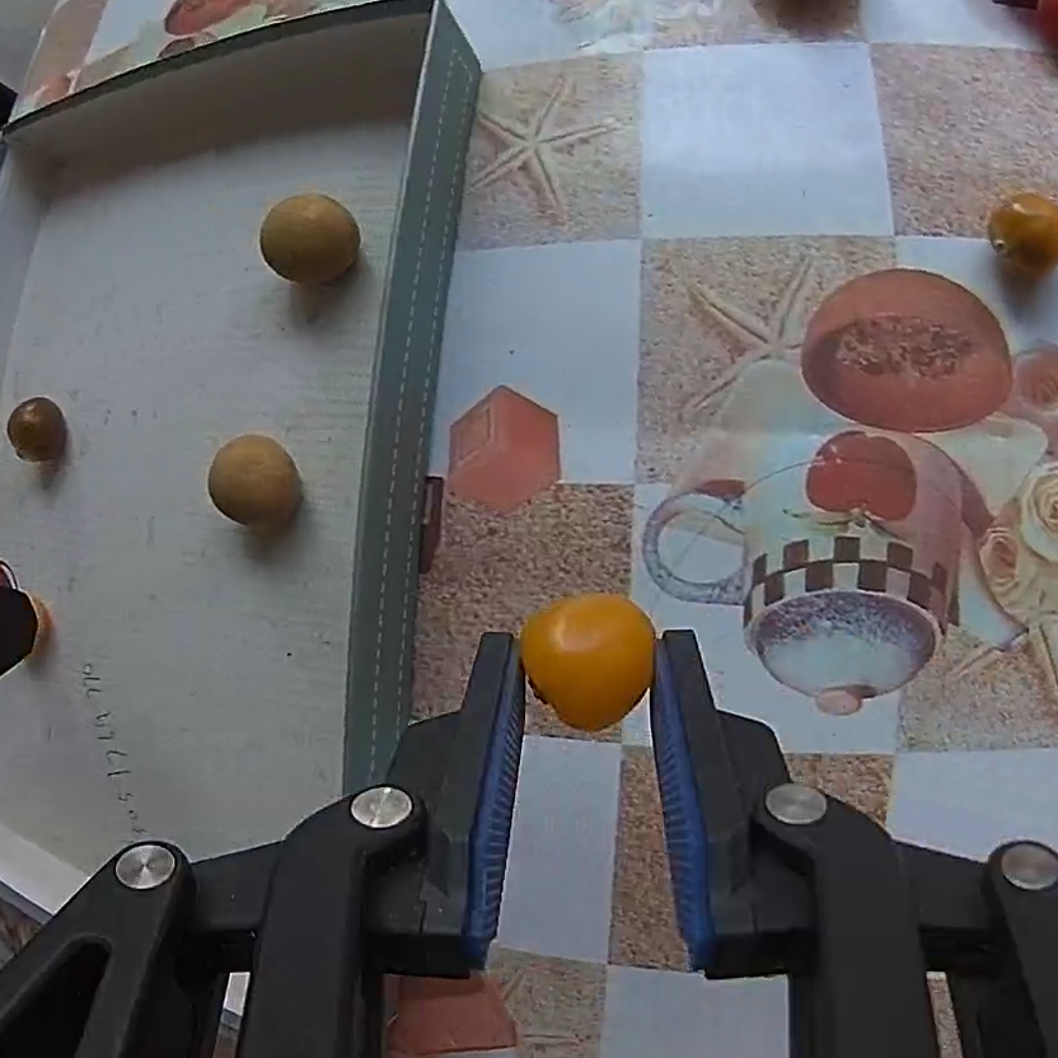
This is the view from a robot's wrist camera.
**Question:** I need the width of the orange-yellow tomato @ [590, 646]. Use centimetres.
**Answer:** 2.0 cm

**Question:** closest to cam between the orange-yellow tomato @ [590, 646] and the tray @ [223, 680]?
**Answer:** the orange-yellow tomato

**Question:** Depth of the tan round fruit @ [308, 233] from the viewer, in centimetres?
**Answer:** 19.6 cm

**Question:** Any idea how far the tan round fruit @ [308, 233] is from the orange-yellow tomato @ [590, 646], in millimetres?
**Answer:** 142 mm

